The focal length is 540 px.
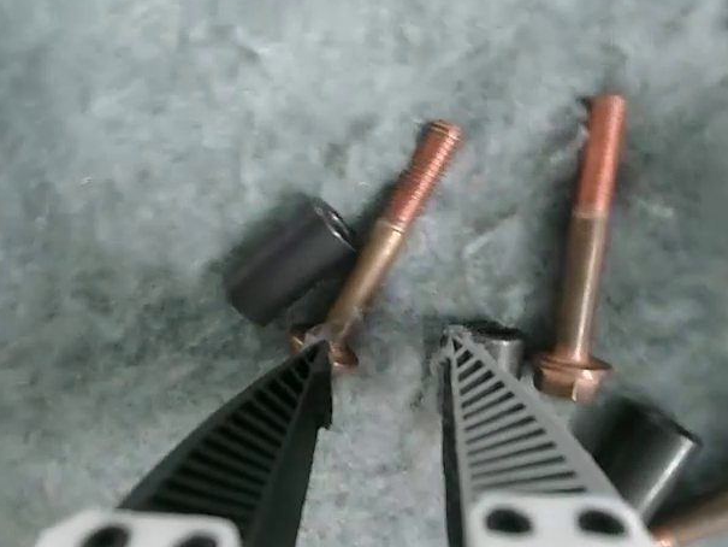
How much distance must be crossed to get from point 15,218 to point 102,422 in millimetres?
65

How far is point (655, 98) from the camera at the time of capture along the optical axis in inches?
5.17

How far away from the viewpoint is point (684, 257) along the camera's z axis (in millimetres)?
134

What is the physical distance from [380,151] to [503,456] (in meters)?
0.088

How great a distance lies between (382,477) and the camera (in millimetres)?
152

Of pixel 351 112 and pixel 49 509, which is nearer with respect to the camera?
pixel 351 112

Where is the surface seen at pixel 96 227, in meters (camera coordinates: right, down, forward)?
(-0.076, -0.013, 0.155)

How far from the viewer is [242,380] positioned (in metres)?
0.155

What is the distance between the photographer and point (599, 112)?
12.8cm

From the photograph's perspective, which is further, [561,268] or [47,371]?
[47,371]

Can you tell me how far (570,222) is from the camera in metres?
0.133

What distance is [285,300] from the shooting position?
0.138 metres

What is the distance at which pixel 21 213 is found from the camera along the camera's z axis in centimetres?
15.8

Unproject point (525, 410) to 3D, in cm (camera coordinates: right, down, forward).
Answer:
(2.6, 2.2, 8.8)

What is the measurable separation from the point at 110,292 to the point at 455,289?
9.8 centimetres

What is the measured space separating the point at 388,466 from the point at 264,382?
5.8 cm

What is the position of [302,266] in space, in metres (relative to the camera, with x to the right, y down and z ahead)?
(-0.015, -0.002, 0.135)

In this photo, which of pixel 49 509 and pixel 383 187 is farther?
pixel 49 509

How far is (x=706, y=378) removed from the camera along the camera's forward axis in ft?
0.449

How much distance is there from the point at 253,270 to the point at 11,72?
92 mm
